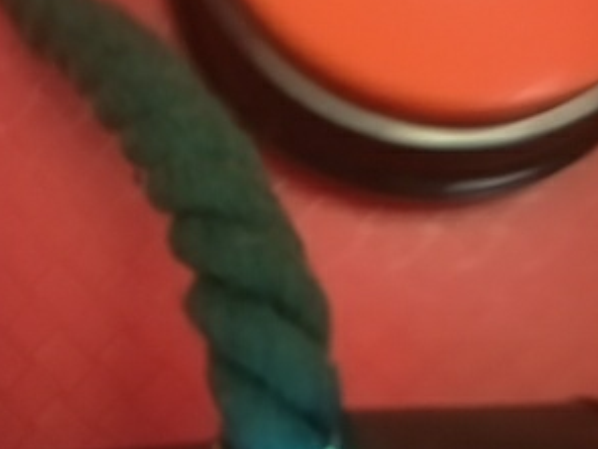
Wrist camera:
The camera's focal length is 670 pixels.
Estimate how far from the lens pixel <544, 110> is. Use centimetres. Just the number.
8.9
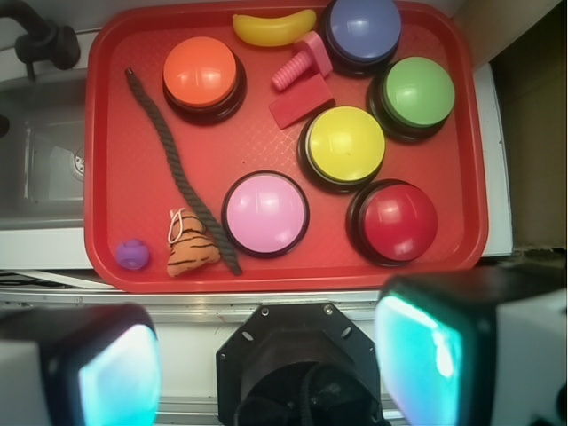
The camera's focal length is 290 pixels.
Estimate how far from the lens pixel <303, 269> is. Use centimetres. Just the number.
29.5
